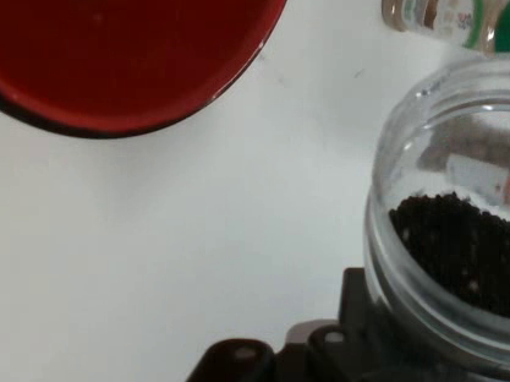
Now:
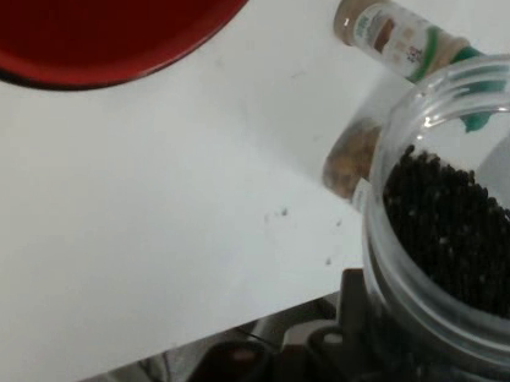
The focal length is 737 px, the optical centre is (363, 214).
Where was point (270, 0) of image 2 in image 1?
[313, 8]
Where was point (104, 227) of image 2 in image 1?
[214, 253]
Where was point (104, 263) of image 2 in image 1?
[223, 287]
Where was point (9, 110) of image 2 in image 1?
[102, 166]
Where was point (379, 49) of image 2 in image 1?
[430, 25]
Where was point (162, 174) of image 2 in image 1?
[254, 194]
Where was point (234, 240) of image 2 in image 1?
[339, 242]
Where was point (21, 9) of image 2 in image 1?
[79, 72]
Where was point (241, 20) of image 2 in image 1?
[290, 33]
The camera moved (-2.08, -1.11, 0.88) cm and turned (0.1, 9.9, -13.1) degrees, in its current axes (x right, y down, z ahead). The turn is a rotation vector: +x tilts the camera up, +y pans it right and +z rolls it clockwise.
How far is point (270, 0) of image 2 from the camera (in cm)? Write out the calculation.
Same point in image 1: (313, 8)
Lens distortion: small
Corrected for the turn = (313, 8) rotated by (-0.1, -9.9, 13.1) degrees = (233, -16)
Shift in x = 233 - 270 = -37 px
Pixels from centre = 233 - 363 = -130 px
Depth = (focal length * move right - pixels from centre * move ahead) / shift = (737 * (-2.08) - (-130) * 0.88) / (-37) = (-1532.96 - (-114.4)) / (-37) = -1418.56 / (-37) = 38.3 cm
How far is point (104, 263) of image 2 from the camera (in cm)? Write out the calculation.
Same point in image 1: (223, 287)
Lens distortion: small
Corrected for the turn = (223, 287) rotated by (-0.1, -9.9, 13.1) degrees = (72, 242)
Shift in x = 72 - 104 = -32 px
Pixels from centre = 72 - 363 = -291 px
Depth = (focal length * move right - pixels from centre * move ahead) / shift = (737 * (-2.08) - (-291) * 0.88) / (-32) = (-1532.96 - (-256.08)) / (-32) = -1276.88 / (-32) = 39.9 cm
